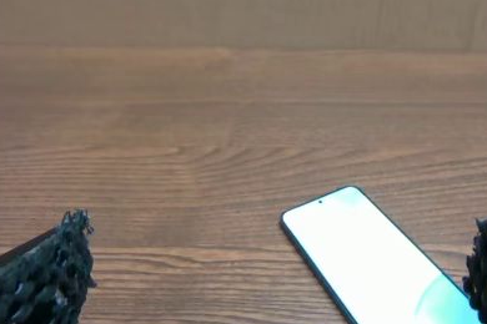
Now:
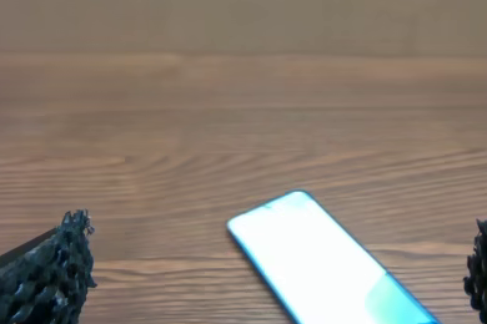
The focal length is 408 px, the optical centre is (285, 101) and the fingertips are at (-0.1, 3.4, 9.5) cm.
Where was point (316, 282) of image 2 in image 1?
[369, 279]
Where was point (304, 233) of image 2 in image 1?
[356, 230]
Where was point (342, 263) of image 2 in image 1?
[396, 262]
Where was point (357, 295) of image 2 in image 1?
[410, 296]
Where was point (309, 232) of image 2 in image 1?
[361, 229]
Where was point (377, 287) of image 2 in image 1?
[432, 288]
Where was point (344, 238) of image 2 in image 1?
[397, 237]
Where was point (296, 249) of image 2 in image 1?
[349, 246]
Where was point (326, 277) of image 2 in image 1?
[380, 275]
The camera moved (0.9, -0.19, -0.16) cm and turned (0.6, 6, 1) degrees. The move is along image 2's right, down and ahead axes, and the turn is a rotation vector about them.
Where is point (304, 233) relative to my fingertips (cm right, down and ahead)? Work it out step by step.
Match in image 1: (356, 230)
Lens distortion: small, but the point shifts too little to triangulate reliably
Estimated depth: about 31.1 cm
Right of the camera = (x - centre x) * depth / focal length = (304 - 285) * 31.1 / 408 = 1.4 cm
Down from the camera = (y - centre y) * depth / focal length = (233 - 101) * 31.1 / 408 = 10.1 cm
Offset = (right, down, depth) - fingertips = (1.4, 10.1, 31.1) - (-0.1, 3.4, 9.5) = (1.5, 6.7, 21.6) cm
Between the fingers? no
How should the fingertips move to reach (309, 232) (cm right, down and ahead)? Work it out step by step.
Match in image 1: (361, 229)
Lens distortion: small, but the point shifts too little to triangulate reliably
Estimated depth: about 31.3 cm
Right of the camera = (x - centre x) * depth / focal length = (309 - 285) * 31.3 / 408 = 1.8 cm
Down from the camera = (y - centre y) * depth / focal length = (232 - 101) * 31.3 / 408 = 10.0 cm
Offset = (right, down, depth) - fingertips = (1.8, 10.0, 31.3) - (-0.1, 3.4, 9.5) = (1.9, 6.6, 21.8) cm
Between the fingers? no
